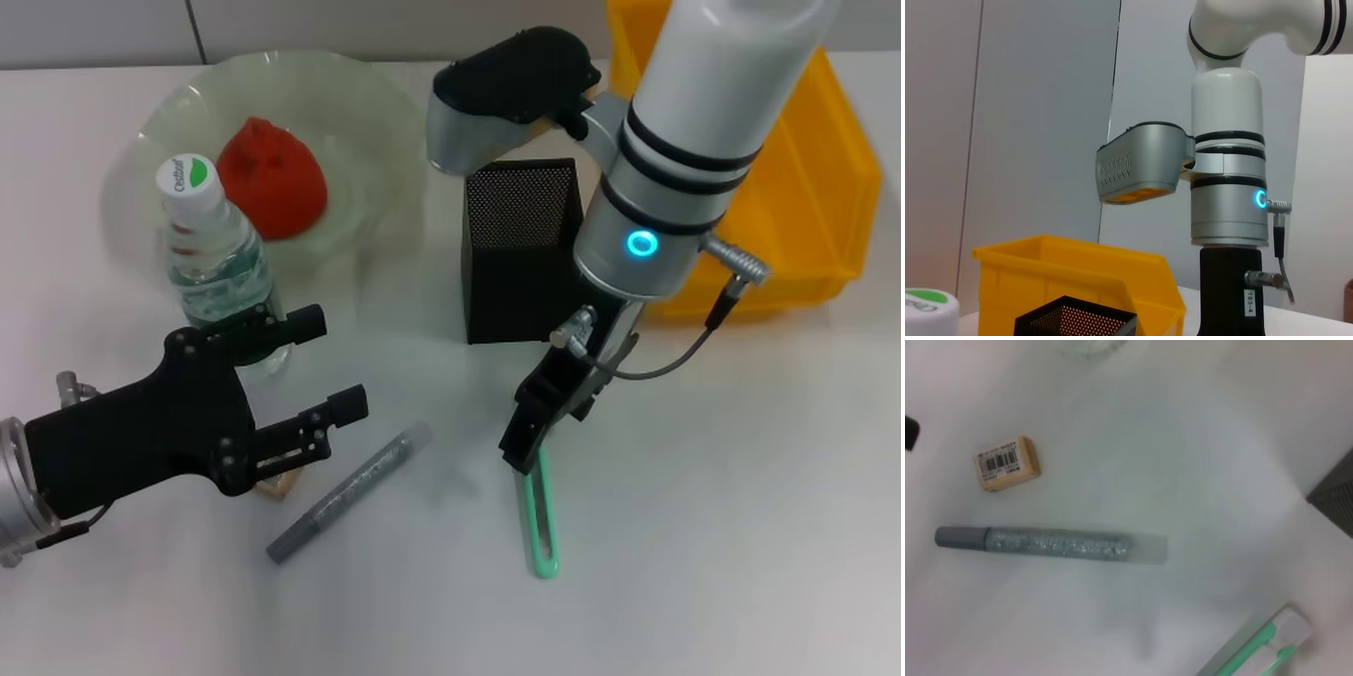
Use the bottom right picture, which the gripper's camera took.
What does the glue near (1049, 542) measure lengthwise? Answer: 13.1 centimeters
How wide does the hand have to open to take the glue near (1049, 542)? Answer: 1.5 centimeters
Find the distance between the glue near (1049, 542) and the camera. Answer: 22.6 centimeters
